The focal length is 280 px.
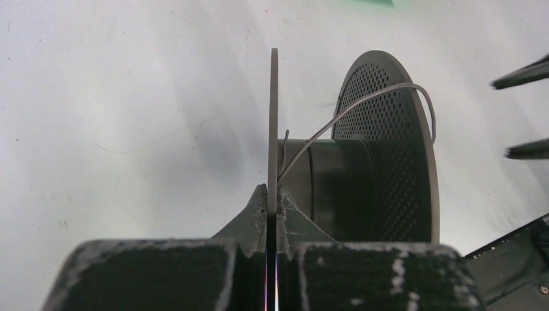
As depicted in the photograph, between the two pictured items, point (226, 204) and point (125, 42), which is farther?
point (125, 42)

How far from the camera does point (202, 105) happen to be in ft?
1.306

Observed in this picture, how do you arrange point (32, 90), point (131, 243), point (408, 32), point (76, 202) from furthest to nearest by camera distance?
point (408, 32)
point (32, 90)
point (76, 202)
point (131, 243)

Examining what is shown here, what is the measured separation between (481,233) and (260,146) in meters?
0.347

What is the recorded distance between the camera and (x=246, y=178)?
0.381 metres

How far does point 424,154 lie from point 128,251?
4.84 inches

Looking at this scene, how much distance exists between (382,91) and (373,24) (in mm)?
383

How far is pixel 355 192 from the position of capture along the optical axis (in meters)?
0.176

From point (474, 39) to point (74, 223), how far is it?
682 millimetres

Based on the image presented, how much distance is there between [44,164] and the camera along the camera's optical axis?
1.160 feet

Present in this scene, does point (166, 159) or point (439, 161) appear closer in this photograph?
point (166, 159)

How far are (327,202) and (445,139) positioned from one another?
0.348 meters

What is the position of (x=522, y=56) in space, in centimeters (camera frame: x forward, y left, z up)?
(48.9, -43.6, 17.5)

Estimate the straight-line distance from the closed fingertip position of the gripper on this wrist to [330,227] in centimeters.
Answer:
5.1

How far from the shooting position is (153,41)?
412mm

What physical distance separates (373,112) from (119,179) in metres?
0.330

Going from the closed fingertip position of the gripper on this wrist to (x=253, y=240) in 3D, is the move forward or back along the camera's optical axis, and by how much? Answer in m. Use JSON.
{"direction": "back", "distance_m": 0.073}

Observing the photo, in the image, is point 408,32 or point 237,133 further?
point 408,32

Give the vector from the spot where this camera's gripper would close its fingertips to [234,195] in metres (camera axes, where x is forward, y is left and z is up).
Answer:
(0.224, 0.055, -0.035)

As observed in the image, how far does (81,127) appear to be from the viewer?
1.215 feet

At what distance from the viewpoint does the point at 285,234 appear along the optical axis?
0.081 meters

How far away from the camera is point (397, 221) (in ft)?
0.476

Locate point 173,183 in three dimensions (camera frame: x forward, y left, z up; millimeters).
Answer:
(368, 137, -37)

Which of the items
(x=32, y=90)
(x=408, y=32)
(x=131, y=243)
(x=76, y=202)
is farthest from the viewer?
(x=408, y=32)

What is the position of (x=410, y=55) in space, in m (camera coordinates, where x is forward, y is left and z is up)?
(0.461, -0.223, 0.167)

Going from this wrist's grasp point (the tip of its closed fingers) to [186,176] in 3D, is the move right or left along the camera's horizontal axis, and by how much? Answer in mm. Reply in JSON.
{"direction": "left", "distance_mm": 119}

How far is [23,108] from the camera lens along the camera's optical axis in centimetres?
36.7
